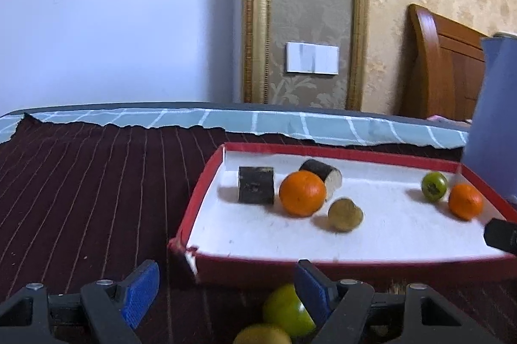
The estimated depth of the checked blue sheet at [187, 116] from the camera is 58.0 cm.
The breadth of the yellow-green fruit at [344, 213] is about 3.0 cm.
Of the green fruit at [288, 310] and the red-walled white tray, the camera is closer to the green fruit.
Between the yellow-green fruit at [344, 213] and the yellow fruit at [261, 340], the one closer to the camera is the yellow fruit.
